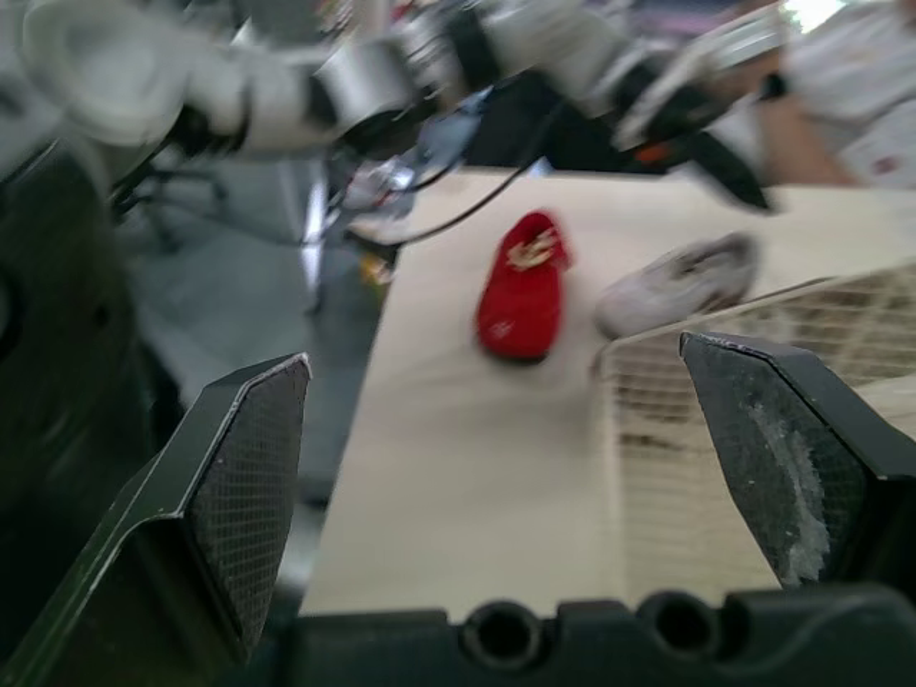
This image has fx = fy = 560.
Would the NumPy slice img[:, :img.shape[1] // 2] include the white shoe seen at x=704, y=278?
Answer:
no
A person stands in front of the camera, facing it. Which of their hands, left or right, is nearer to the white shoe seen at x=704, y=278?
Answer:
left
